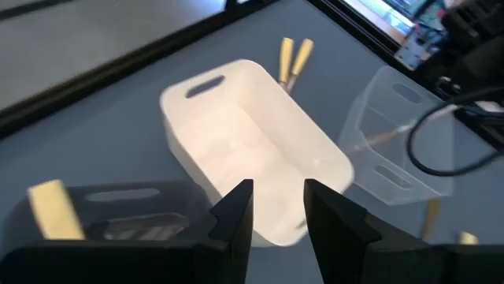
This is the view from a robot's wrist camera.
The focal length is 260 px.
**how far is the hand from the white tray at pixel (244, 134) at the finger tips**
25.2 centimeters

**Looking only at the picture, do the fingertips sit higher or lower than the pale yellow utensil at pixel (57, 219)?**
higher

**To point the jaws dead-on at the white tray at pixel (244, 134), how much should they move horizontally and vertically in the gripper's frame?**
2.5 centimeters left / 5.3 centimeters down

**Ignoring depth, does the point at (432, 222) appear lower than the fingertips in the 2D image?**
yes

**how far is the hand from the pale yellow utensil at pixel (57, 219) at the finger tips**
16.1 centimeters

